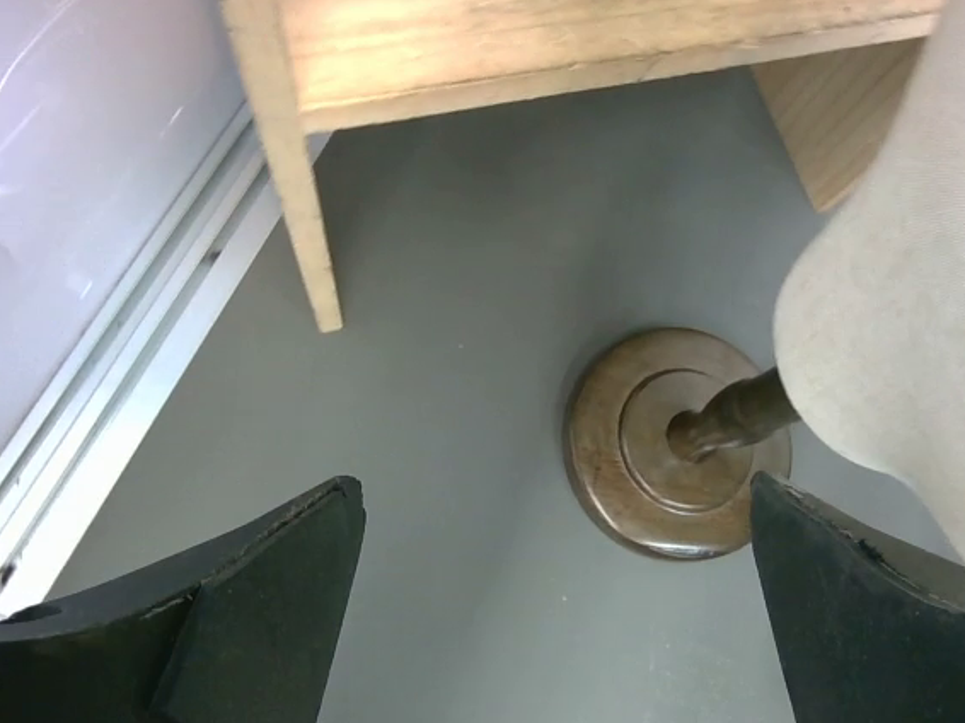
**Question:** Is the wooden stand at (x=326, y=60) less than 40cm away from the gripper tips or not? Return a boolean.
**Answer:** true

